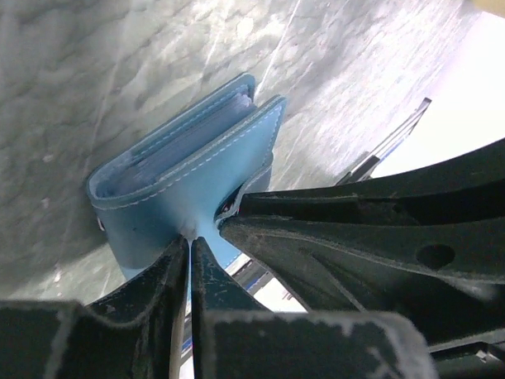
Let me know the depth of the wallet at pixel <169, 188>. Tell me briefly.
The depth is 10.8 cm.
Sideways move to line up with the wallet at pixel <169, 188>, please. Tell me briefly.
It's 0.4 cm to the left.
